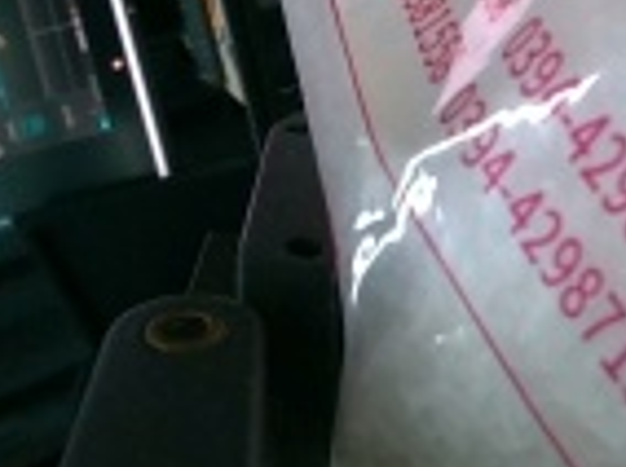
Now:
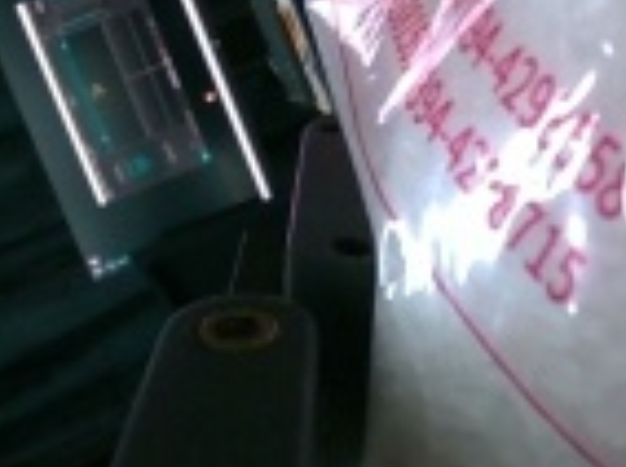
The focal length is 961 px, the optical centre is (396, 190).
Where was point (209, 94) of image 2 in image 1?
[117, 61]
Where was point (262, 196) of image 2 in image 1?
[159, 173]
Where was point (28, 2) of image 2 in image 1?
out of view
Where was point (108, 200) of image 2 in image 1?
out of view
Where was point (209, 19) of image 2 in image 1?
out of view
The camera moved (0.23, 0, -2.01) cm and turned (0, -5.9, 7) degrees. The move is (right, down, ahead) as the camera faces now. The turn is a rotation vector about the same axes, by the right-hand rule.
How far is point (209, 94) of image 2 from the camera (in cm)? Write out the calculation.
In image 1: (117, 61)
Lens distortion: small
Without the rotation = (117, 61) rotated by (0, 5.9, -7) degrees = (208, 92)
Parallax in y = 92 - 94 = -2 px, too small to triangulate
Estimated depth ≈ 171.1 cm
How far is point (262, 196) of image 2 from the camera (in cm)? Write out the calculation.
In image 1: (159, 173)
Lens distortion: small
Without the rotation = (159, 173) rotated by (0, 5.9, -7) degrees = (261, 196)
Parallax in x = 261 - 262 = -1 px, too small to triangulate
Estimated depth ≈ 175.6 cm
